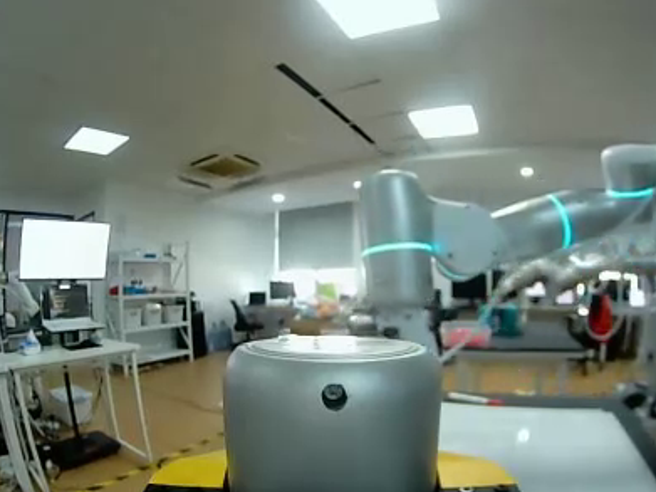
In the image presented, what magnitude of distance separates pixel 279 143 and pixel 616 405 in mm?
3810

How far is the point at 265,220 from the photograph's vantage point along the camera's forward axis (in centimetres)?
650.0

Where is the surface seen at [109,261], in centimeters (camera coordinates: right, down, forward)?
(-292.4, 9.9, 414.0)

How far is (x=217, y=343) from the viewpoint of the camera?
17.808ft

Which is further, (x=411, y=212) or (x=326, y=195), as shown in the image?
(x=326, y=195)

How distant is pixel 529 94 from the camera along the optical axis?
2518 mm

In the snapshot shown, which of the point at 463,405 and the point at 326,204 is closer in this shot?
the point at 463,405

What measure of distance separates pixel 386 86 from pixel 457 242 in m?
2.60

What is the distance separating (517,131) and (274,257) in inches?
179.73

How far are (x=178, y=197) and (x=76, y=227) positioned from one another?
3.56m

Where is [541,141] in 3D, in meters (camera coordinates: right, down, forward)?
(2.355, -1.265, 3.381)

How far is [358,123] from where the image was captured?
11.162 ft

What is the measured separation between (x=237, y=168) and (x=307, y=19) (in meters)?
2.85

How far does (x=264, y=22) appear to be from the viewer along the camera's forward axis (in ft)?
6.23

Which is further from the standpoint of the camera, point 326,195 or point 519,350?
point 326,195

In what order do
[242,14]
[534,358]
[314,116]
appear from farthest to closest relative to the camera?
[314,116] → [242,14] → [534,358]

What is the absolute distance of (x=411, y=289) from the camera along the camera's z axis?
1.465ft

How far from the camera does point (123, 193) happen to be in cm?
444.4

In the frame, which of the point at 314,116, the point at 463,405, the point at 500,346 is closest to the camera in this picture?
the point at 463,405

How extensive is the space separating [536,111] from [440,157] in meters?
1.37

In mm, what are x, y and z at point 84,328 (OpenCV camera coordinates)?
(-1403, 412, 1656)

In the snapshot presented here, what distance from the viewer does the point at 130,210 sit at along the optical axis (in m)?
4.51

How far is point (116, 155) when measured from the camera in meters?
3.56
